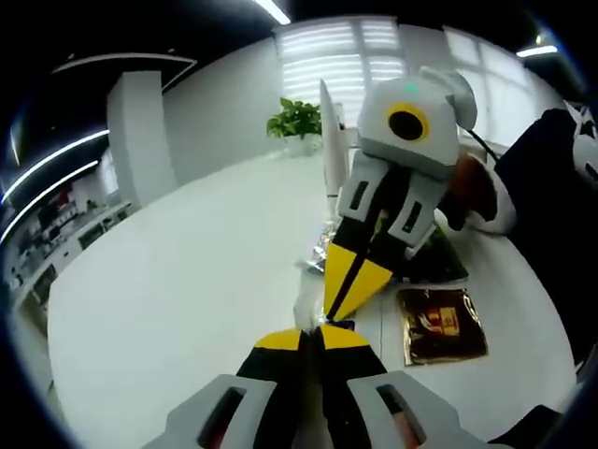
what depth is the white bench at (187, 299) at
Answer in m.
That's 0.155 m.
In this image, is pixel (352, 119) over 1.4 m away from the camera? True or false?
True
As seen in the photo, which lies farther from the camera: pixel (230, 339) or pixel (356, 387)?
Pixel (230, 339) is farther.
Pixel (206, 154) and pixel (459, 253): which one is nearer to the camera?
Pixel (459, 253) is nearer.
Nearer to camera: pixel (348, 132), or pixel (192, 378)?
Pixel (192, 378) is in front.
